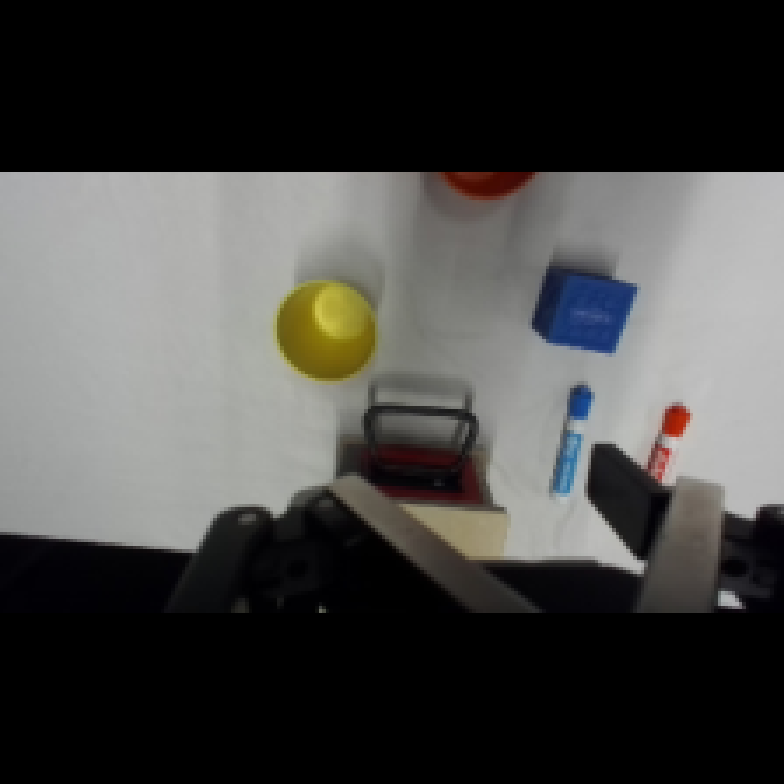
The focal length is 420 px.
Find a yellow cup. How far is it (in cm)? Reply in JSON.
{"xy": [327, 330], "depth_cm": 39.5}
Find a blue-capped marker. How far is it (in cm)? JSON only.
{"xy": [572, 439], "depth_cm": 40.3}
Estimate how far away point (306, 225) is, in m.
0.36
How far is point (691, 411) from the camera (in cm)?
40.5
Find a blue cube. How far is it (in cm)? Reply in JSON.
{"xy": [586, 309], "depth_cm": 32.5}
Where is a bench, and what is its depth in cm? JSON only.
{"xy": [141, 351], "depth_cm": 41.7}
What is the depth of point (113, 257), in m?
0.38
